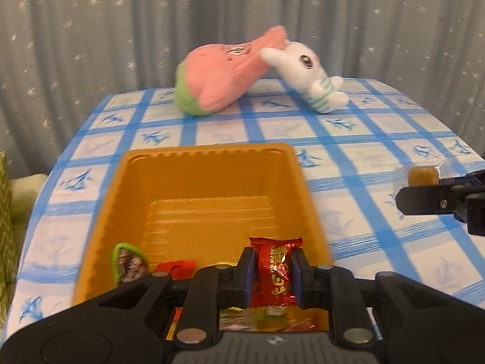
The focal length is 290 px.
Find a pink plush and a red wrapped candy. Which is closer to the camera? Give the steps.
Pink plush: at (222, 77), depth ≈ 47.2 cm
Red wrapped candy: at (274, 268), depth ≈ 13.6 cm
Comparison: 13.6 < 47.2
Answer: red wrapped candy
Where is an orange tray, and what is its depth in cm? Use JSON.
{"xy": [207, 188], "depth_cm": 35.7}
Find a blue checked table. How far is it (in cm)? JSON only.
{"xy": [359, 173], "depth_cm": 42.3}
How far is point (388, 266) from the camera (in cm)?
29.4
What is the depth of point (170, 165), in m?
0.335
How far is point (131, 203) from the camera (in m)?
0.297
